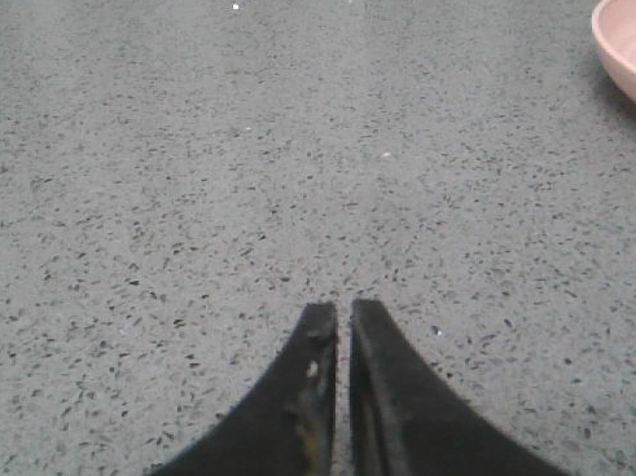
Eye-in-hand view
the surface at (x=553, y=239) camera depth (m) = 0.204
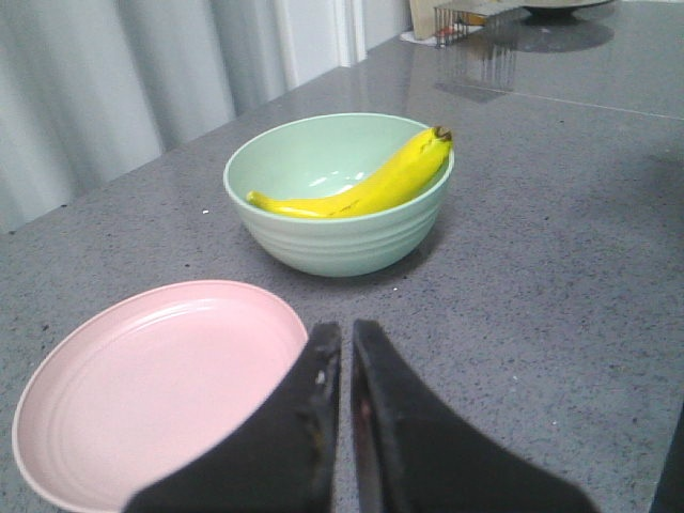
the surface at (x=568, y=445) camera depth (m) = 0.324
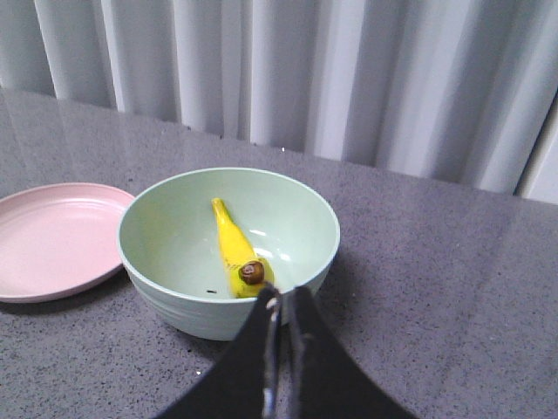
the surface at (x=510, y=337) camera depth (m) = 0.419
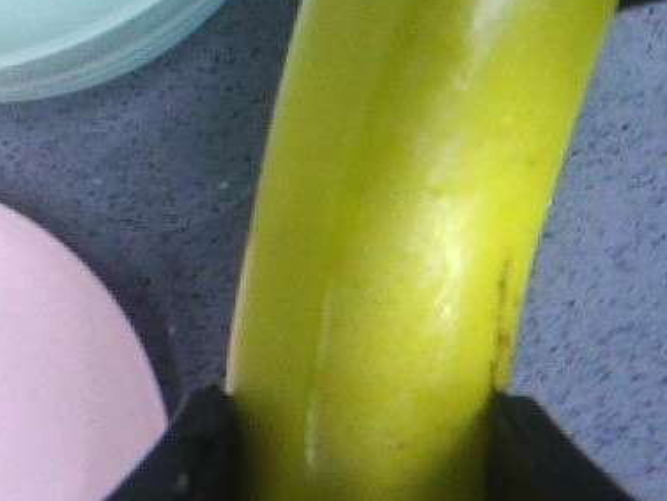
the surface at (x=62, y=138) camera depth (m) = 0.302
